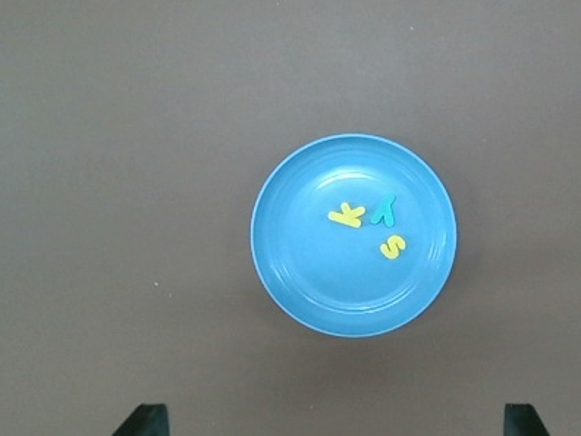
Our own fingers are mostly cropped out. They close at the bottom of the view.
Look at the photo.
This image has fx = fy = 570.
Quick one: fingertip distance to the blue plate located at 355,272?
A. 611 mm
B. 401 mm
B
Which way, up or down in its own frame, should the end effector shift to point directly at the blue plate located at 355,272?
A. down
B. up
A
